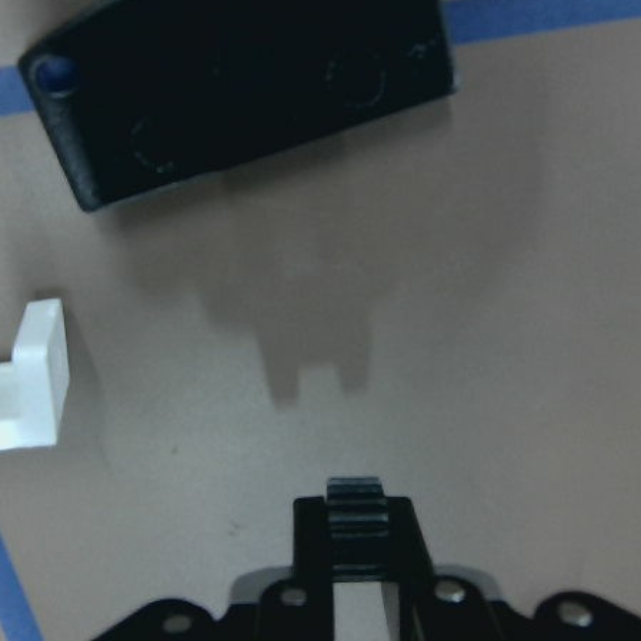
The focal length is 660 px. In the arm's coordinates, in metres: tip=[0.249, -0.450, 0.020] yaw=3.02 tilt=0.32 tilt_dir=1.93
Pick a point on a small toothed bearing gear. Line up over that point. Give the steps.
Small toothed bearing gear: pixel (357, 507)
Going straight down, the gripper lands at: (325, 455)
Gap right in the picture ≈ -0.001 m
Gap up in the picture ≈ 0.015 m (measured parallel to the ground, though from here the point appears below the landing spot)
Picture right, in the arm's axes = (cos(yaw), sin(yaw)) = (cos(3.02), sin(3.02)) = (-0.993, 0.121)
Picture up, in the arm's axes = (-sin(yaw), cos(yaw)) = (-0.121, -0.993)
Move = gap right * picture right + gap up * picture up = -0.001 * (-0.993, 0.121) + 0.015 * (-0.121, -0.993) = (-0.001, -0.015) m
New position = tip + move = (0.249, -0.450) + (-0.001, -0.015) = (0.248, -0.465) m
Distance to move = sqrt((-0.001)^2 + (-0.015)^2) = 0.015 m
Lined up before moving (within 0.02 m)? 0.015 < 0.02, so yes
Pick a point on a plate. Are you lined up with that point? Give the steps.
Plate: pixel (253, 77)
Going straight down, the gripper lands at: (325, 455)
Gap right in the picture ≈ -0.018 m
Gap up in the picture ≈ 0.106 m
Picture right, in the arm's axes = (cos(yaw), sin(yaw)) = (cos(3.02), sin(3.02)) = (-0.993, 0.121)
Picture up, in the arm's axes = (-sin(yaw), cos(yaw)) = (-0.121, -0.993)
Move = gap right * picture right + gap up * picture up = -0.018 * (-0.993, 0.121) + 0.106 * (-0.121, -0.993) = (0.005, -0.107) m
New position = tip + move = (0.249, -0.450) + (0.005, -0.107) = (0.254, -0.557) m
Distance to move = sqrt(0.005^2 + (-0.107)^2) = 0.107 m
Lined up (within 0.02 m)? 0.107 >= 0.02, so no
